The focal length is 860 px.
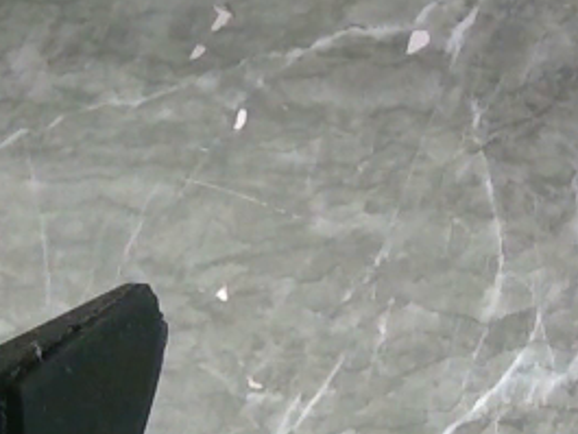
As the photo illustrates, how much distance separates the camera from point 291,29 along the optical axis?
340 mm

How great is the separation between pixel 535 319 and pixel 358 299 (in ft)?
0.22

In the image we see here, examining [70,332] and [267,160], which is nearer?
[70,332]

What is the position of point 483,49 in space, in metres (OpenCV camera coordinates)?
(0.076, -0.066, 0.328)

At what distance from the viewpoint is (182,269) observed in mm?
340

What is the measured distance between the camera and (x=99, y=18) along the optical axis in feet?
1.16

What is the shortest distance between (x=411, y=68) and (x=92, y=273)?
145mm

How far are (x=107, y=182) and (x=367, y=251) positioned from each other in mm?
103

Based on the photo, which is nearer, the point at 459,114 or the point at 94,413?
the point at 94,413

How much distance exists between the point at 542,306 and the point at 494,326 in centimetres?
2.0

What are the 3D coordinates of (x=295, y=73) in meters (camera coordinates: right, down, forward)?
(0.003, -0.056, 0.339)

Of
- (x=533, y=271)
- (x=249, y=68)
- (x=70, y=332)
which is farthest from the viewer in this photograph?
(x=249, y=68)

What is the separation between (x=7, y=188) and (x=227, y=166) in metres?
0.09

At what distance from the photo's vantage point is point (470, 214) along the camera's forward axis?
1.063ft

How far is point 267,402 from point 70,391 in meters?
0.22

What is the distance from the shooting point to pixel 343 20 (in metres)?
0.34

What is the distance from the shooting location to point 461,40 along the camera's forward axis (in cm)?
32.9

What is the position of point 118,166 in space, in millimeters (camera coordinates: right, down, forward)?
(-64, -19, 347)

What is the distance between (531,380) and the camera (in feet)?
1.04

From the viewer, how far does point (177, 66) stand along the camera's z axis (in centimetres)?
34.6

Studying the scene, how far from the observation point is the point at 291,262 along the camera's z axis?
33.4 centimetres

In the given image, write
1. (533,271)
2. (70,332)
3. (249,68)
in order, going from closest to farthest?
1. (70,332)
2. (533,271)
3. (249,68)

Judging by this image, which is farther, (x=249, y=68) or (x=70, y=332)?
(x=249, y=68)
